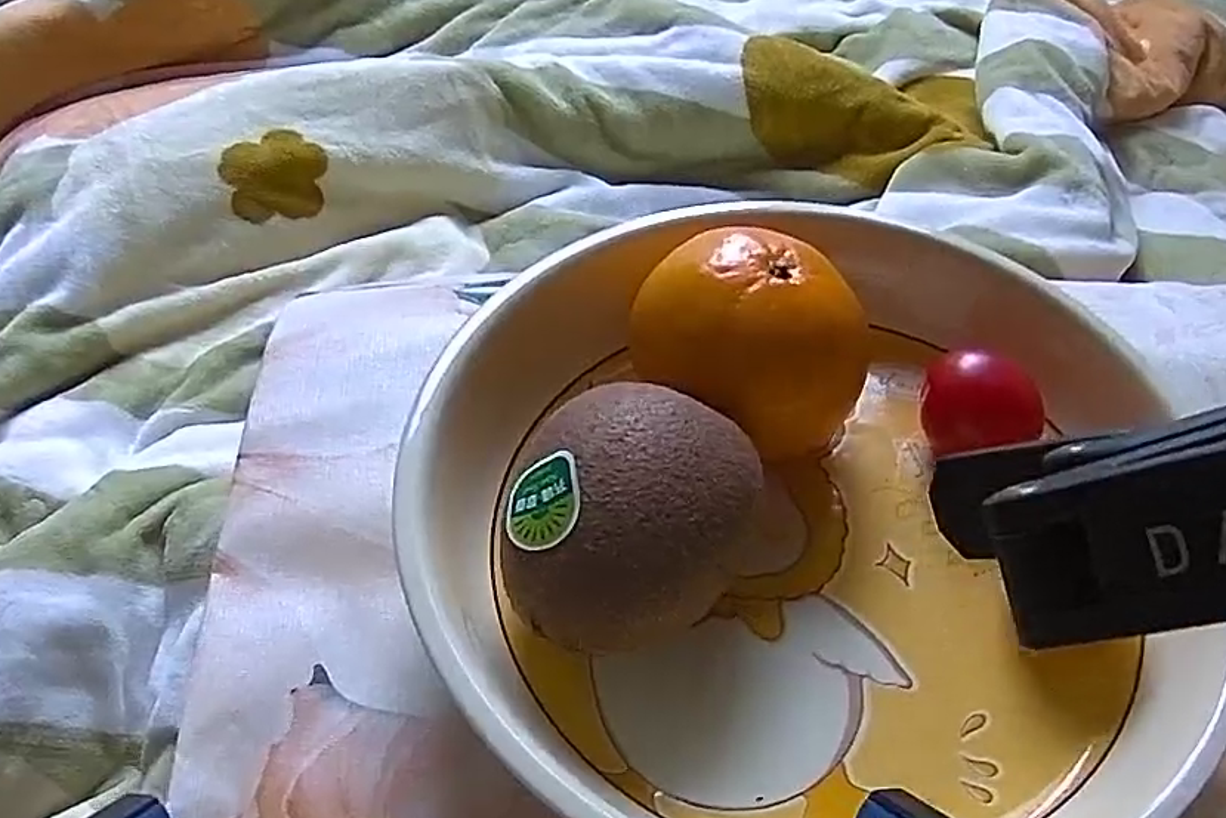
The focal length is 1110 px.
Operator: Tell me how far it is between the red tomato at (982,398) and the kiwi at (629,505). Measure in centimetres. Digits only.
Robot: 10.1
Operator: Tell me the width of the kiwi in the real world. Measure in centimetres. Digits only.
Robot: 4.8
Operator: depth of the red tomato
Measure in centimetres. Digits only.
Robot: 24.7
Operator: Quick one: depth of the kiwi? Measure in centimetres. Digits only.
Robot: 21.2
